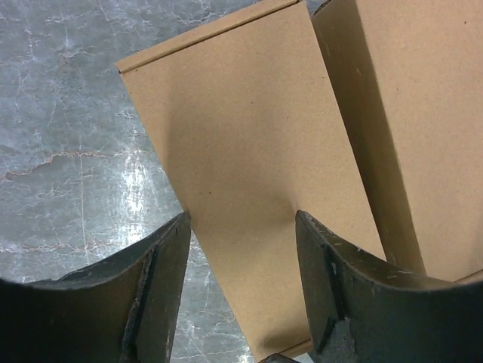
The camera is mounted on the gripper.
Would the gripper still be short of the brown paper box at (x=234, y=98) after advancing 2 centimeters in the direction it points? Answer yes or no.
yes

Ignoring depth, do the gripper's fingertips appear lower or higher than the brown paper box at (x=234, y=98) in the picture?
lower

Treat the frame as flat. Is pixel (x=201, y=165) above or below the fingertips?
above

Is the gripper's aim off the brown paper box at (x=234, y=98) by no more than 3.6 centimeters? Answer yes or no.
no

